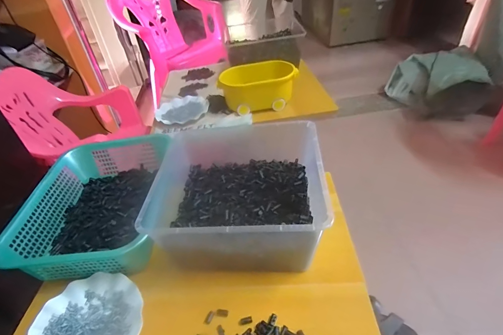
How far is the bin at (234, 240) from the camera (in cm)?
58.2
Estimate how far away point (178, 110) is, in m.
1.02
